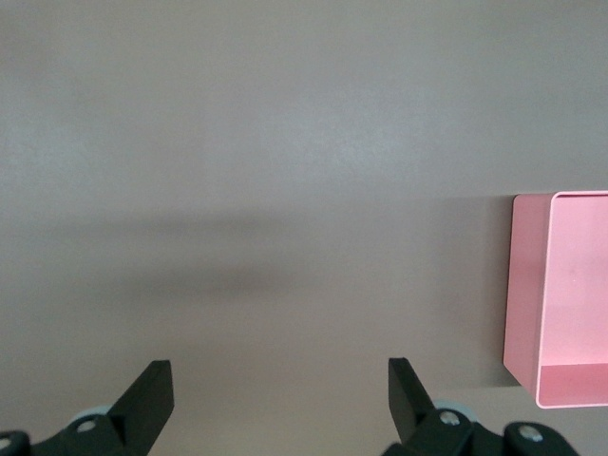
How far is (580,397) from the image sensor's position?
0.56 m

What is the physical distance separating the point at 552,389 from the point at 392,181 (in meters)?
0.42

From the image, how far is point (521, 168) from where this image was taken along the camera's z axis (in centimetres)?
58.7

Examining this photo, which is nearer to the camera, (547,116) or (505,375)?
(547,116)

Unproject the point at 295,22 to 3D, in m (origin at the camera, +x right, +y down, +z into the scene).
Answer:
(-0.015, -0.307, 0.541)

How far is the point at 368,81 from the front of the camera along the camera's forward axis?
1.829 feet

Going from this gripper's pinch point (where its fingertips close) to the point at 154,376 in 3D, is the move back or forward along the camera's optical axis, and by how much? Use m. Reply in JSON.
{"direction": "back", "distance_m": 0.028}

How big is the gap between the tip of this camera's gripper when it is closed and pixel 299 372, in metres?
0.49

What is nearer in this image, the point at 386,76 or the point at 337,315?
the point at 386,76

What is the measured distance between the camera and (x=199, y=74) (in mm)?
545

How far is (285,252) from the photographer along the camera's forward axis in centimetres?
59.0

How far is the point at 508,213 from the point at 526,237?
0.185ft

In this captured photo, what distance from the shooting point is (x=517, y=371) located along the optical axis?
1.919 ft

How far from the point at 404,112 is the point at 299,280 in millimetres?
311

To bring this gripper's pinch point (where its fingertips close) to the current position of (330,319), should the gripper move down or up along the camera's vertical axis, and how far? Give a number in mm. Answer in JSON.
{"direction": "down", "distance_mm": 90}

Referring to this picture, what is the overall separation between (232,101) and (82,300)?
0.40 m

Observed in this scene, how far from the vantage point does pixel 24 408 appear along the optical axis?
606 mm

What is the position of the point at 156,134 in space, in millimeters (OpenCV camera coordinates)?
(-228, -144, 555)

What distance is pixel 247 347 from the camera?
2.000 ft

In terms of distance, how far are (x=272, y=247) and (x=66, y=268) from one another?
1.073ft

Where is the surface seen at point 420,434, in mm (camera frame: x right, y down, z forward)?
(31, 56, 99)

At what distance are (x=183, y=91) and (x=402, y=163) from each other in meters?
0.35

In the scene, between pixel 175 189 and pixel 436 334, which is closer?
pixel 175 189

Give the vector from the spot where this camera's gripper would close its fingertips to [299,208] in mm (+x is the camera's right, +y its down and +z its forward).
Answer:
(0, -93, 417)

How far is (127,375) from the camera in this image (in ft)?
1.99
